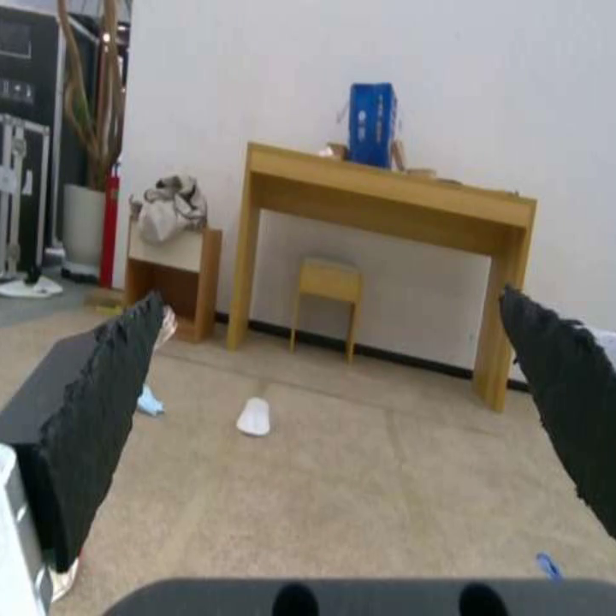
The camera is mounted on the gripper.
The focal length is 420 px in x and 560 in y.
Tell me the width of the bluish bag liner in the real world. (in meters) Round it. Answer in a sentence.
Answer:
I'd estimate 0.2 m.
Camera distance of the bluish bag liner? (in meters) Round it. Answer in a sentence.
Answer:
The depth is 2.0 m.
